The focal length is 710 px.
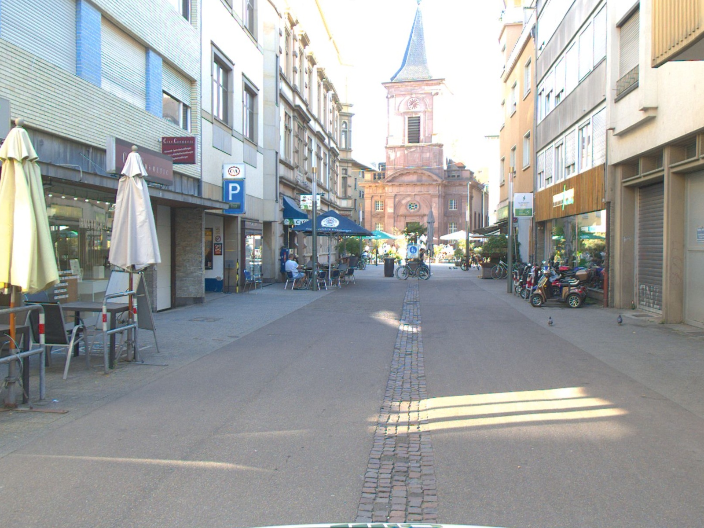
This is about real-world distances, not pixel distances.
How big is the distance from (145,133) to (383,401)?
10326mm

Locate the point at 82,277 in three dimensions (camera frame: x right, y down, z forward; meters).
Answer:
(-5.59, 0.28, 14.74)

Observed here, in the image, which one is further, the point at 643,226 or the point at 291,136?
the point at 291,136

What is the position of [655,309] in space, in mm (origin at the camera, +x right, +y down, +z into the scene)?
(7496, 1057, 17579)

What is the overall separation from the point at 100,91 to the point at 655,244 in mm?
13179

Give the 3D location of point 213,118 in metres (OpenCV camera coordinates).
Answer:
(-4.16, -4.18, 21.29)

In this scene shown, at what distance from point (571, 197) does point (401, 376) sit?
1625 centimetres

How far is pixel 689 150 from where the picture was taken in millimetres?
15085

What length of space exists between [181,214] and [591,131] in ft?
40.3

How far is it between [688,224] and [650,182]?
2.86 m

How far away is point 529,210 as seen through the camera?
102 feet

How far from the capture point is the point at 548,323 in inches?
622

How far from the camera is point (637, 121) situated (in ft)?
54.3

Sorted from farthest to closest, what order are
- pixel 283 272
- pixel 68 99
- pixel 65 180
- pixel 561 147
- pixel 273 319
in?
1. pixel 283 272
2. pixel 561 147
3. pixel 273 319
4. pixel 68 99
5. pixel 65 180

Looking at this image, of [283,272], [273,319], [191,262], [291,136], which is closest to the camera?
[273,319]

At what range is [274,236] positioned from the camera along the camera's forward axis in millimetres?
30889

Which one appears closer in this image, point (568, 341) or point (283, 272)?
point (568, 341)

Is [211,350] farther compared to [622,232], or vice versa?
[622,232]

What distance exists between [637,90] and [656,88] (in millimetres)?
1039

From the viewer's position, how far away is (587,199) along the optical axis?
2174cm

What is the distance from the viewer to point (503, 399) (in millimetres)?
7680

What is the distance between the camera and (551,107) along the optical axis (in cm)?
2812

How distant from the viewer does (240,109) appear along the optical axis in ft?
81.1
